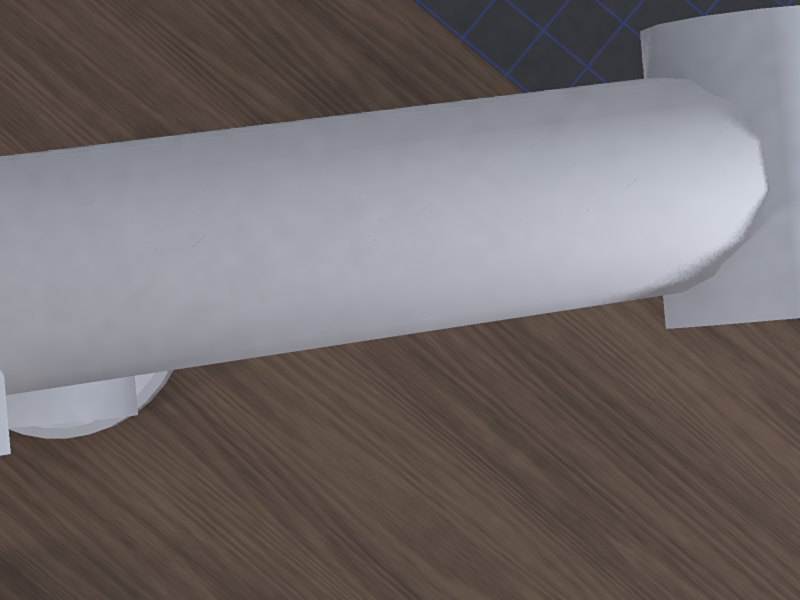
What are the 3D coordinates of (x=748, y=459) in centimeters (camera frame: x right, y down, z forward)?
(13.5, 6.2, 126.7)

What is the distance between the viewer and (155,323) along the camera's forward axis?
77.1 centimetres

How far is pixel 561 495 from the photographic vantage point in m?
1.267

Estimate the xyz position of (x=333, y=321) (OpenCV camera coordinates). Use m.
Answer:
(-0.016, 0.005, 0.796)

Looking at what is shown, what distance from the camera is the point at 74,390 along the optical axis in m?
1.092

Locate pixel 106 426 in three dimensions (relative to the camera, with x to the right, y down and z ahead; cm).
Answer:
(-11.1, 4.8, 123.5)

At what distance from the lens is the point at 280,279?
0.781 meters

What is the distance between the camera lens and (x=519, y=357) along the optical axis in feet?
4.157

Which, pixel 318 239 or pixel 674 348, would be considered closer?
pixel 318 239

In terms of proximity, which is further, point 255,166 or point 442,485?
point 442,485

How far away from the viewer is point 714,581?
126.6cm

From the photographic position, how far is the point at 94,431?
123.6cm

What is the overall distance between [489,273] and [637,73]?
1.097 metres

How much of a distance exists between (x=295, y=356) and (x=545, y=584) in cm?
13.1

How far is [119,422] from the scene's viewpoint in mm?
1254

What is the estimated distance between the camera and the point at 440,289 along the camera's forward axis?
0.803 m

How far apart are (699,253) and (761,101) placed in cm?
4.2

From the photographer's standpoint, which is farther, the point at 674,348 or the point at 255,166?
the point at 674,348

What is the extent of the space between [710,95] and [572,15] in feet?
3.467

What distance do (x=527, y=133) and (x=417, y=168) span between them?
3.3 centimetres

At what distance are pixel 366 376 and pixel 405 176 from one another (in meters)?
0.476
